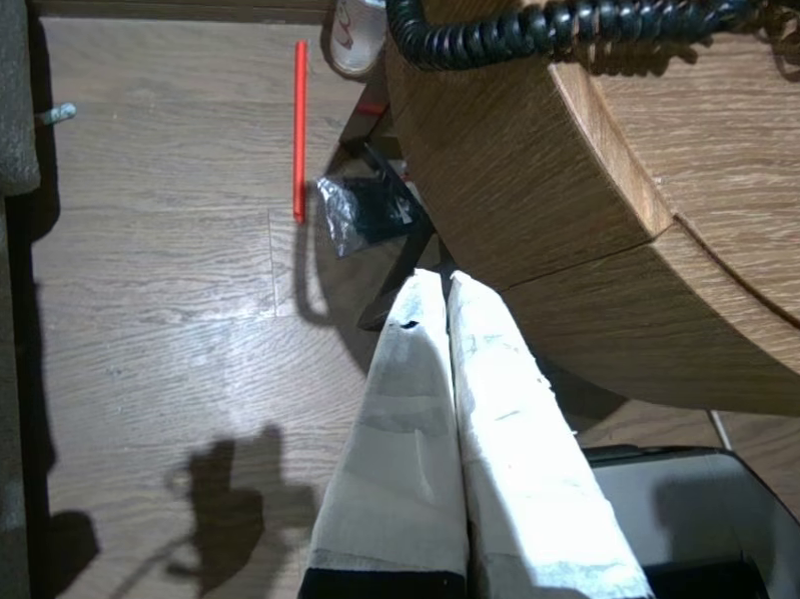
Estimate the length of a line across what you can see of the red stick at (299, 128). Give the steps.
Physical span ≈ 24.1 cm
Edges: (298, 223), (301, 41)
Span in the image = √((301 - 298)² + (223 - 41)²) = 182 px
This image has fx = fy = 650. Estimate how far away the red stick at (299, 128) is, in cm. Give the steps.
Distance from the camera = focal length · physical span / span in the image = 650 · 24.1 / 182 = 86.1 cm
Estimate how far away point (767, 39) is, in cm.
24.6
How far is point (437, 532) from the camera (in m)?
0.079
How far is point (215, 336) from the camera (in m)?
0.785
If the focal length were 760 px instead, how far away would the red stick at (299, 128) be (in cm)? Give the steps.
Distance from the camera = focal length · physical span / span in the image = 760 · 24.1 / 182 = 100.6 cm
